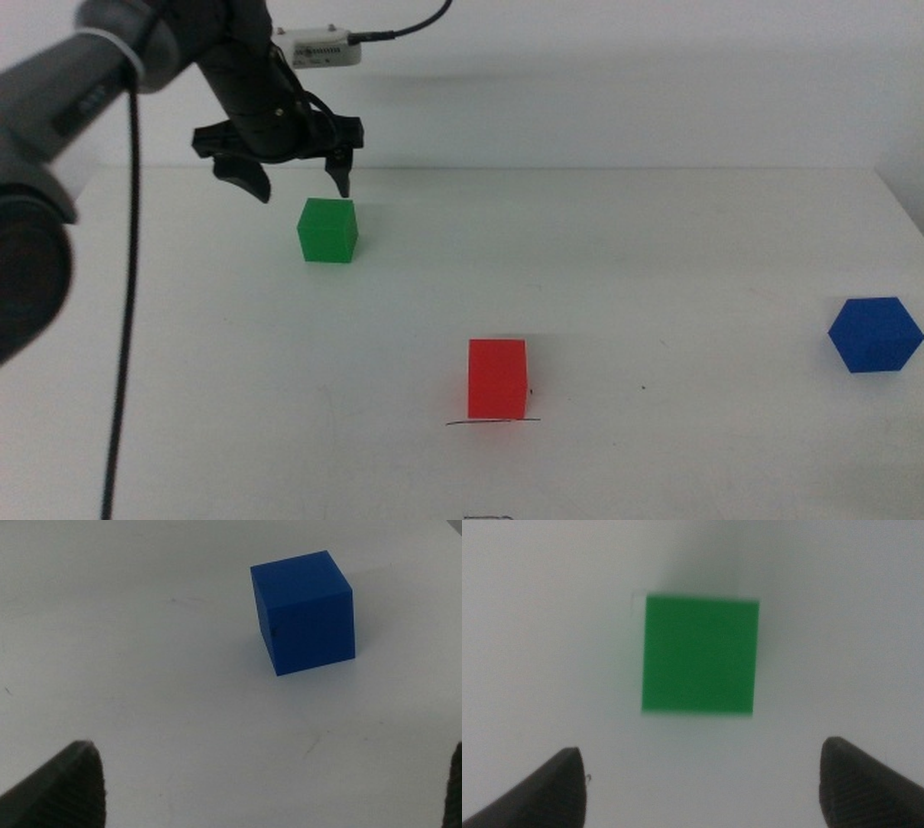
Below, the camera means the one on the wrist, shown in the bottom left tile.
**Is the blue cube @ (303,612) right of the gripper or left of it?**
That's right.

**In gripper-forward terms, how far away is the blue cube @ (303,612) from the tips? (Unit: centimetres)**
Something like 20.6 centimetres.

